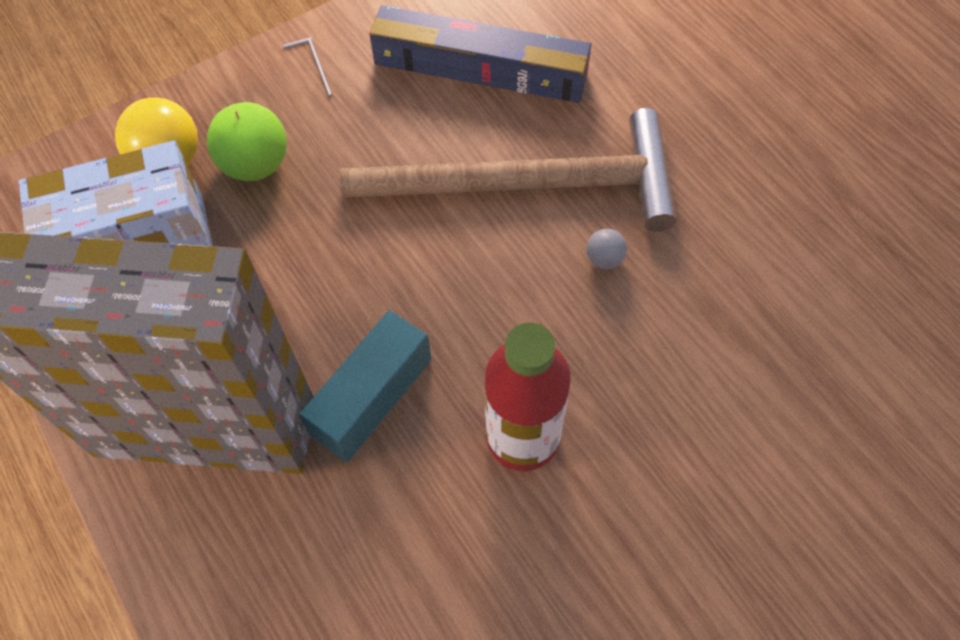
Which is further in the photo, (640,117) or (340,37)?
(340,37)

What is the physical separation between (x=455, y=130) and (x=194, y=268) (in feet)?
1.239

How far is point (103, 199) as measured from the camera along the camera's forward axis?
705 millimetres

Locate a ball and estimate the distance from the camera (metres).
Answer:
(606, 249), 0.732 metres

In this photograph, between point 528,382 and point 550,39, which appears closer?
point 528,382

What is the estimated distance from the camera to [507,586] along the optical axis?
64.3 cm

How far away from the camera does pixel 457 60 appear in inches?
32.63

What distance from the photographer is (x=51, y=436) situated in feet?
2.294

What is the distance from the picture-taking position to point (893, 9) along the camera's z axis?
88.5 cm

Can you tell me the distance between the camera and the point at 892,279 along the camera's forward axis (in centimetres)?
75.0

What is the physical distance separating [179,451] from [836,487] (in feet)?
1.565

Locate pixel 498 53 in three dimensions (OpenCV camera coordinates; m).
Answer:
(0.016, -0.236, 0.813)

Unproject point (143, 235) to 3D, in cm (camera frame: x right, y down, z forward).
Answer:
(-26.2, -6.6, 71.5)

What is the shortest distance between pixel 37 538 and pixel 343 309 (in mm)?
1123

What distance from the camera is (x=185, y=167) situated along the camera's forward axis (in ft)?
2.451

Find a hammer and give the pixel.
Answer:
(538, 174)

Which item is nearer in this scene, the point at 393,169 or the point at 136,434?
the point at 136,434

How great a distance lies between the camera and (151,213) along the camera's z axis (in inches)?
27.49

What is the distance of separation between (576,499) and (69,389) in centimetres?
35.1
